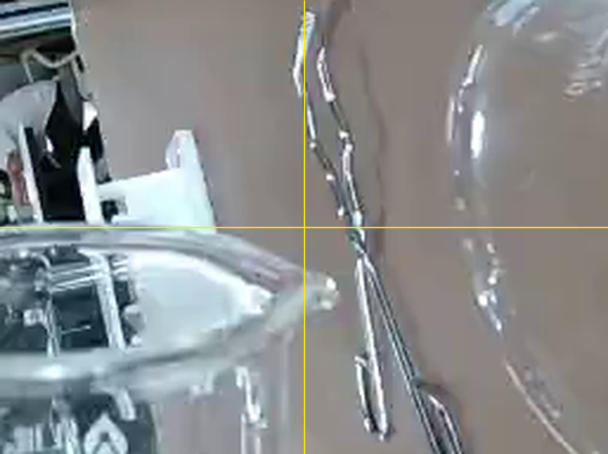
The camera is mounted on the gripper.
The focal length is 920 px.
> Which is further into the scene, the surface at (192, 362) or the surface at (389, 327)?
The surface at (389, 327)
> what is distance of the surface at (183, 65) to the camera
74.9 centimetres
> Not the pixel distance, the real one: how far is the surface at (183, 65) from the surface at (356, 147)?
32.7 centimetres
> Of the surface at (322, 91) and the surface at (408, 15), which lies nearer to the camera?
The surface at (408, 15)
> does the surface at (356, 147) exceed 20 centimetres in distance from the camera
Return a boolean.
True
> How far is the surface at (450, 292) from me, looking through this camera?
40.7 centimetres
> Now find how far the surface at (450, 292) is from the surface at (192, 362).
31.6 centimetres
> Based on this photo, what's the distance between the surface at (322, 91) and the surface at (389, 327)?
12.4 centimetres
